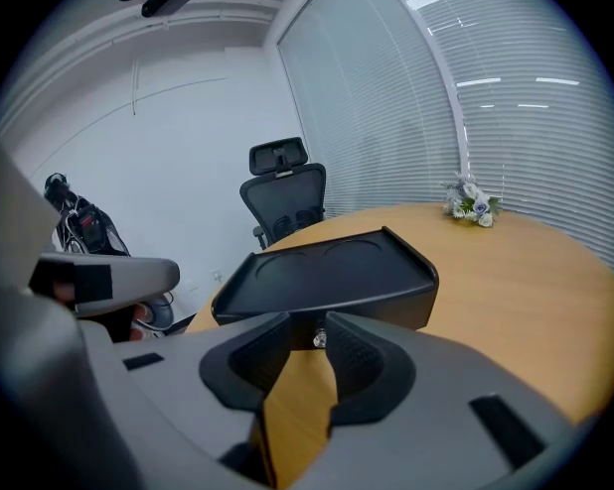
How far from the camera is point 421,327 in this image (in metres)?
0.129

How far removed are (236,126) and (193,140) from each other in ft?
1.229

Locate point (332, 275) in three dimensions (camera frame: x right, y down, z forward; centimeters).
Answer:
(2.8, 3.3, 16.1)

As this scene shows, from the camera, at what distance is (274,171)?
0.721 metres

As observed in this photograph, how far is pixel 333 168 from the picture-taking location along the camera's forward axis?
1018mm

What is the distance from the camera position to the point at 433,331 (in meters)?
0.120

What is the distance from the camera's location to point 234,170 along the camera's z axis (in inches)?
42.65

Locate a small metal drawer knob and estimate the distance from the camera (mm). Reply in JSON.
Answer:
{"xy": [320, 338], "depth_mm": 130}

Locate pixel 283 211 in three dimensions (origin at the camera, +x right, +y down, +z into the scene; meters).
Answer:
(-0.140, -0.200, 0.882)

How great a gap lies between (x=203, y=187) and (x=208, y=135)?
437 millimetres

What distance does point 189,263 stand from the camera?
1069 mm

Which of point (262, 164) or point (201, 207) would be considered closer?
point (262, 164)

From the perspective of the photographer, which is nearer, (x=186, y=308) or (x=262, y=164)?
(x=262, y=164)

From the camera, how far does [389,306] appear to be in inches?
4.57

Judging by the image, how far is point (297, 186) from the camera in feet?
2.633

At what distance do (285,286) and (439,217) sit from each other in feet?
1.580

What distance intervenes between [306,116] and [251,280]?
132.0cm
